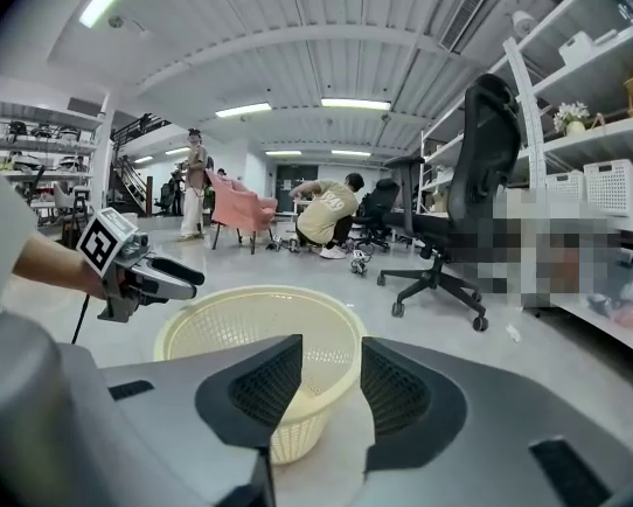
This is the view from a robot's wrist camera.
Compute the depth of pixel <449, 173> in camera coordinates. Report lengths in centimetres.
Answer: 179.8cm
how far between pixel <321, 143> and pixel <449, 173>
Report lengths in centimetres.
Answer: 462.5cm
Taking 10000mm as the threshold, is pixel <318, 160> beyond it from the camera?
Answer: no
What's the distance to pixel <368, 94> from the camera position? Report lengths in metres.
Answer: 2.576m
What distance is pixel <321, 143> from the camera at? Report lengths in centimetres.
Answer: 527.3cm
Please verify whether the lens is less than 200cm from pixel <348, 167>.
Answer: no
